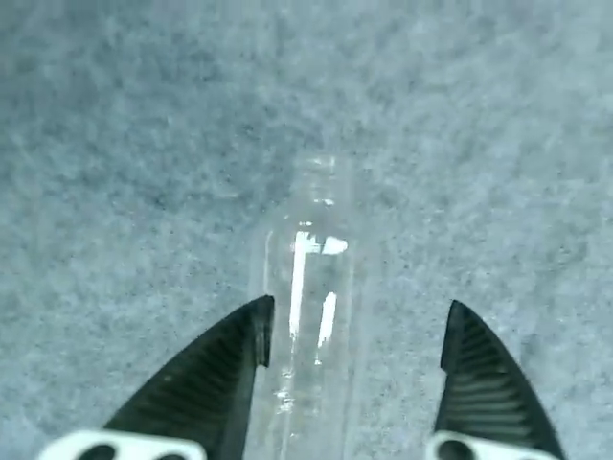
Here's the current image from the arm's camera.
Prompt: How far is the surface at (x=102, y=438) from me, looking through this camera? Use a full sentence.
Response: The range from the camera to the surface at (x=102, y=438) is 6.9 centimetres.

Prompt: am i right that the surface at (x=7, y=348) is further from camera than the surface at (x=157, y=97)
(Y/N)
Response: Y

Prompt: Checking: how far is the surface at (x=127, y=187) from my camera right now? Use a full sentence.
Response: The z-distance from the camera to the surface at (x=127, y=187) is 15.0 centimetres.

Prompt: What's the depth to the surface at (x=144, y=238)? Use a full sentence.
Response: The distance from the camera to the surface at (x=144, y=238) is 15.5 centimetres.

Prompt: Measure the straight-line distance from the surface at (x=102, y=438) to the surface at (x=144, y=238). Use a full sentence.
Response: As the crow flies, the surface at (x=102, y=438) to the surface at (x=144, y=238) is 9.5 centimetres.

